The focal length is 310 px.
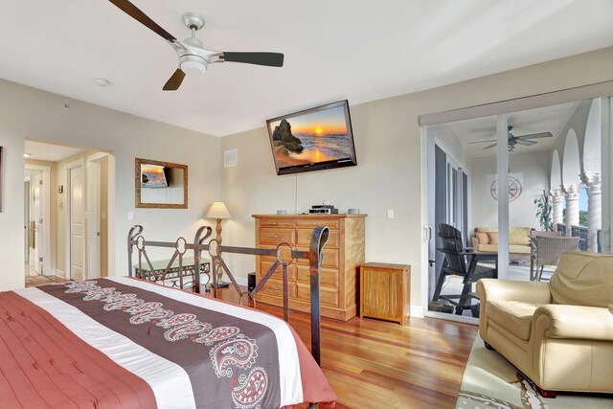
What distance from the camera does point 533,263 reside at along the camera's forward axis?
2973mm

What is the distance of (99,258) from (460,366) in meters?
5.00

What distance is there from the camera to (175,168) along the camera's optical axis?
15.1 ft

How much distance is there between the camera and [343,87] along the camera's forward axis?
3.32 metres

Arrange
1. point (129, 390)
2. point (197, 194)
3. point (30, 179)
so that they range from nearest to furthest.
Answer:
1. point (129, 390)
2. point (197, 194)
3. point (30, 179)

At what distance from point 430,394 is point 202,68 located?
257 centimetres

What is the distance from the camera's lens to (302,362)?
4.20 ft

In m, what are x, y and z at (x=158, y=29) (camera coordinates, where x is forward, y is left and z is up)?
(1.74, 0.84, 1.00)

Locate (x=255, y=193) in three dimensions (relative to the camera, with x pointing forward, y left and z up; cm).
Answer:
(481, 81, 18)

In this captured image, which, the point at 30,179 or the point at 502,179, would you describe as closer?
the point at 502,179

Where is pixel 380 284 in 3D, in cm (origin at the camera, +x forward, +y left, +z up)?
(326, -79, -85)

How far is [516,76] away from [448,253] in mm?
1890

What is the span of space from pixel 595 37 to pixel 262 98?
119 inches

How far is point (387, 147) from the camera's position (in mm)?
3598

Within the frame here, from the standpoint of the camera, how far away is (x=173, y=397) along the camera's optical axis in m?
0.86

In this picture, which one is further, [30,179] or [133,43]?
[30,179]

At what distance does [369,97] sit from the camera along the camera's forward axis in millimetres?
3596

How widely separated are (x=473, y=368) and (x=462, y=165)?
2.14m

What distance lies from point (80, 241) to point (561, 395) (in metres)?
6.15

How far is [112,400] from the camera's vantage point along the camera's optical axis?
770mm

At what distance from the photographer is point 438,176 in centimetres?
353

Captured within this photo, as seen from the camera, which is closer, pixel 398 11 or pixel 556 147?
pixel 398 11

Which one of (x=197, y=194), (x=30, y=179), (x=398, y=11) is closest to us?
(x=398, y=11)
